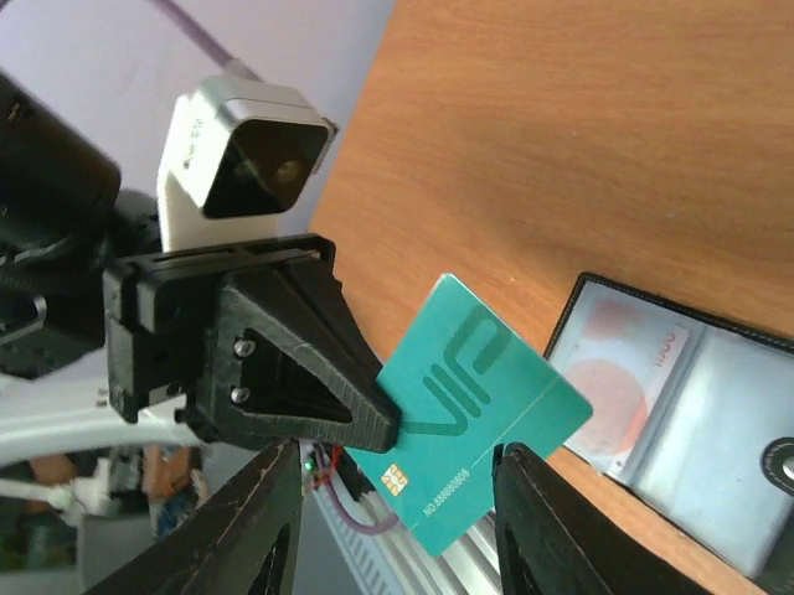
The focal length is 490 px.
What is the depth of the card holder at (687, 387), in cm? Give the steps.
Real span ≈ 10.1 cm
Edge pixels: (656, 509), (721, 318)
Span in the image = sqrt((721 - 656)^2 + (509 - 318)^2) = 202 px
Depth = focal length * real span / span in the image = 490 * 10.1 / 202 = 24.5 cm
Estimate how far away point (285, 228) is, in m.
0.735
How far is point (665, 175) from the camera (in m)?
0.282
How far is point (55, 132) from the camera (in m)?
0.195
